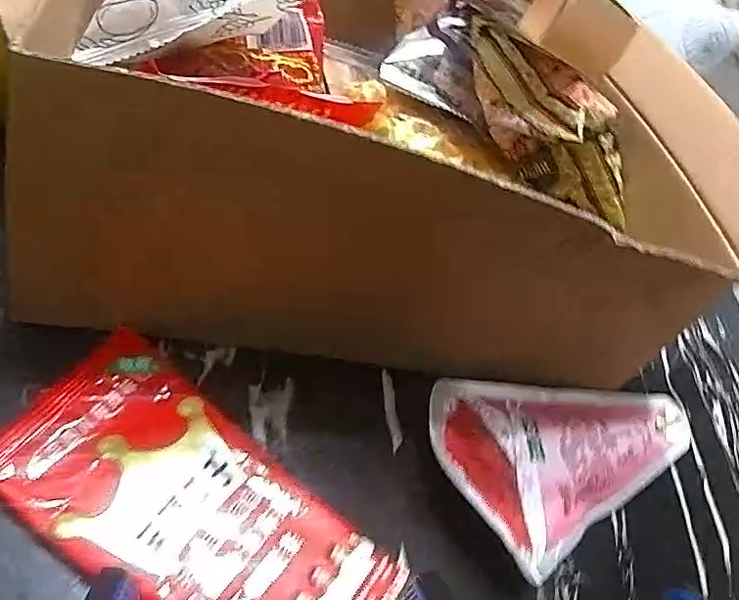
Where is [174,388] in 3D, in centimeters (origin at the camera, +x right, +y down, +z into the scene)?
(-5.2, 2.3, 15.4)

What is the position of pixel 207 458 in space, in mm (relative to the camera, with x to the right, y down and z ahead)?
(-41, 40, 144)

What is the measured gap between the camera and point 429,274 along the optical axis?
0.16 m

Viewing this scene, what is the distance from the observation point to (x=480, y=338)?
19.0cm

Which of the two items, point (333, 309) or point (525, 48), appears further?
point (525, 48)

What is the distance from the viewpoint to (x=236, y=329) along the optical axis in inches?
6.81

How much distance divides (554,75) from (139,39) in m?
0.17

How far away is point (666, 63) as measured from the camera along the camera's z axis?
0.25 meters

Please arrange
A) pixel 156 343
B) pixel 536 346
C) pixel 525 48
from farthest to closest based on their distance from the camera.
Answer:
pixel 525 48 > pixel 536 346 > pixel 156 343

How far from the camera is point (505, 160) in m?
0.27

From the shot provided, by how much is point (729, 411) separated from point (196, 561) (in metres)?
0.32

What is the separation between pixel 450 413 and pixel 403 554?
49mm

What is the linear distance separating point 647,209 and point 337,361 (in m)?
0.16

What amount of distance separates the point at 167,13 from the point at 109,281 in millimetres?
109

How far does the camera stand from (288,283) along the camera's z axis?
15.8 cm

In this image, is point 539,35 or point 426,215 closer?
point 426,215

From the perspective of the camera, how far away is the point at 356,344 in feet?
0.61

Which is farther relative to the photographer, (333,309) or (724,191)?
(724,191)

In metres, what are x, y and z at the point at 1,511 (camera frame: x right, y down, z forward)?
(-0.088, 0.049, 0.119)

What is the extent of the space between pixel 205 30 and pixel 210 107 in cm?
10.9

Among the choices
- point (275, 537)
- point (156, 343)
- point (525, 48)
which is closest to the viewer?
point (275, 537)

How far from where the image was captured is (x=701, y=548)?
0.23m

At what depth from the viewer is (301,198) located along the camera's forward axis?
13.3 centimetres
